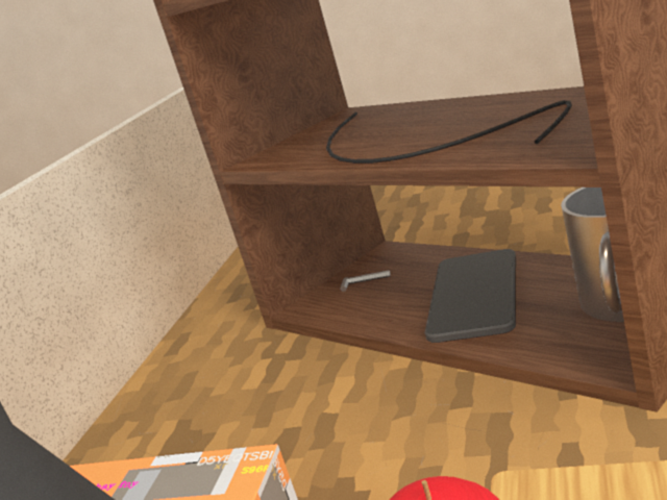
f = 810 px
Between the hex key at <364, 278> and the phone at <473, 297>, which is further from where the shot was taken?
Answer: hex key
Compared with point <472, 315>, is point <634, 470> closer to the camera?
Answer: Yes
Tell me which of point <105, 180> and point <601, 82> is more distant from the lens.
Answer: point <105, 180>
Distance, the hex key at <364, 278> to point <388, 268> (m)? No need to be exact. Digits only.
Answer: 0.03
